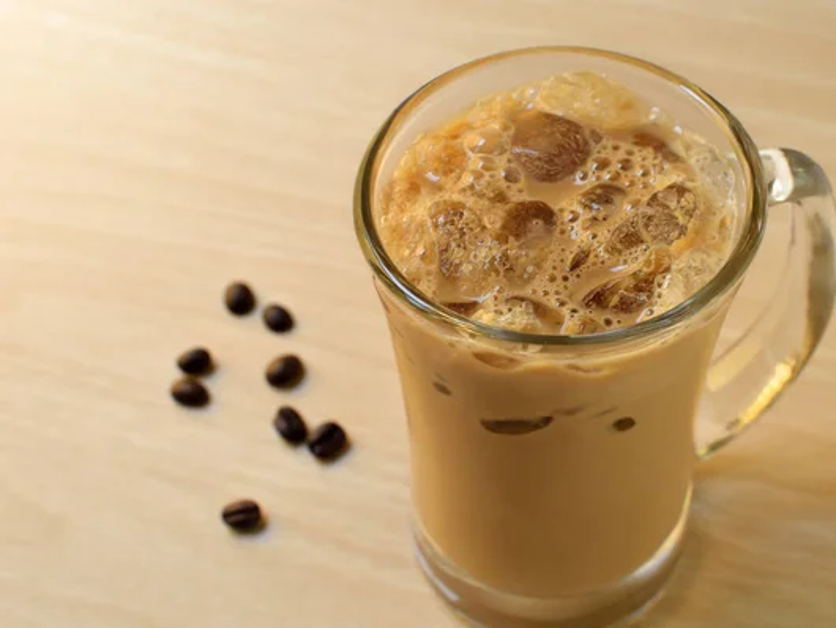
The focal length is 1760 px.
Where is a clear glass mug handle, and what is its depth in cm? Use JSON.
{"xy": [787, 306], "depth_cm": 39.2}
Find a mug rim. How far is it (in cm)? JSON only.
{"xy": [567, 340], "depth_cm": 31.8}
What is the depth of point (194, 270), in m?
0.468
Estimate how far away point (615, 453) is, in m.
0.358
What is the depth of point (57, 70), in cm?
53.1
